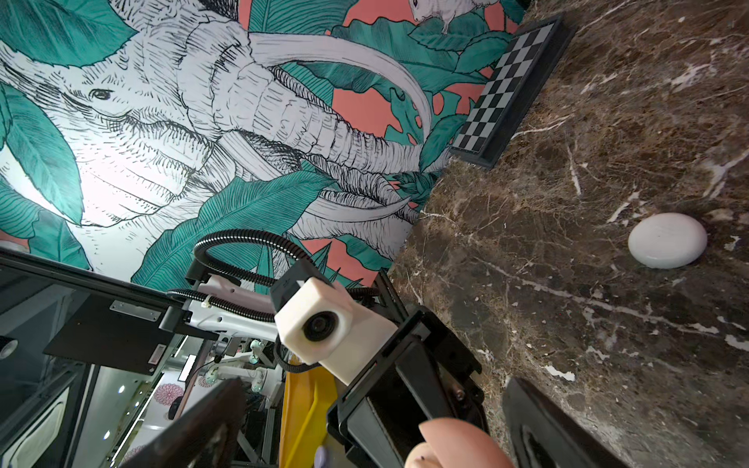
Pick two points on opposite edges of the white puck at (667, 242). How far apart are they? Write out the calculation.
Physical span: about 4.9 cm
Endpoints: (667, 212), (667, 268)
Span in pixels = 268 - 212 = 56 px
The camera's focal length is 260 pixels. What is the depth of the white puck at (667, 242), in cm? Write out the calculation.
Depth = focal length * physical span / span in pixels = 260 * 4.9 / 56 = 22.8 cm
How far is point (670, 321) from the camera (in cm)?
23.1
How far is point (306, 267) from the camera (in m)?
0.155
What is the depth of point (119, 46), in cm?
50.0
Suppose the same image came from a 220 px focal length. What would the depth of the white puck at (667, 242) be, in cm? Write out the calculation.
Depth = focal length * physical span / span in pixels = 220 * 4.9 / 56 = 19.2 cm
